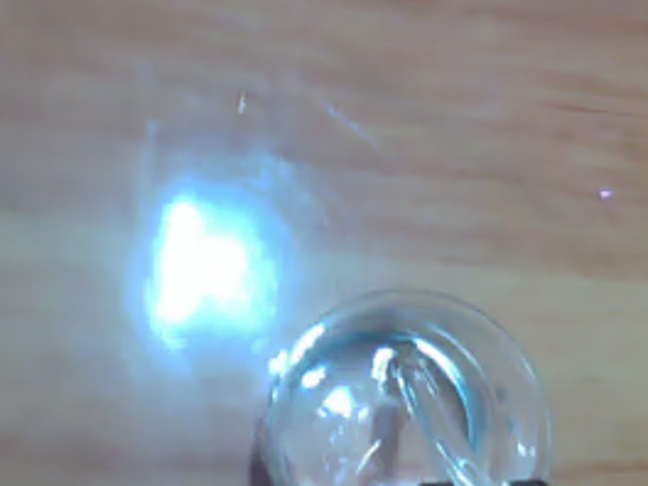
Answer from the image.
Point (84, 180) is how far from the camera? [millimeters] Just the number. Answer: 409
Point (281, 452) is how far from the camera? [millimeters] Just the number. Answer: 389
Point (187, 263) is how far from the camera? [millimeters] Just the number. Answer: 408
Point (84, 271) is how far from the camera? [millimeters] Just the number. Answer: 404
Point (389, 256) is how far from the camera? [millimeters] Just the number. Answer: 416
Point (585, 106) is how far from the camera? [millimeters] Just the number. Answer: 433
